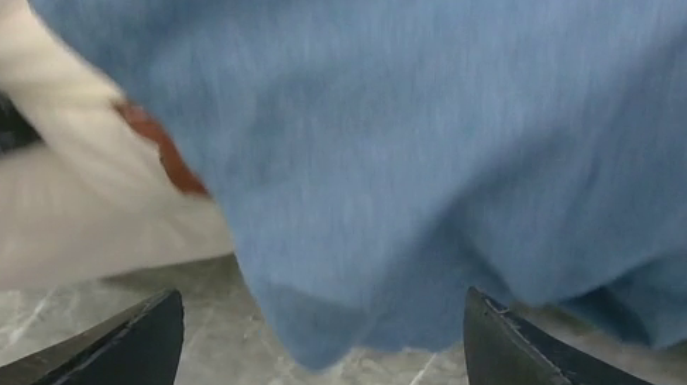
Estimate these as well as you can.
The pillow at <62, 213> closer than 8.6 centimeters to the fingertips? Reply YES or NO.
NO
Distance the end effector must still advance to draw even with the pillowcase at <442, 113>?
Roughly 4.6 centimeters
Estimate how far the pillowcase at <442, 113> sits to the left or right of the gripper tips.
3.4 centimeters to the right
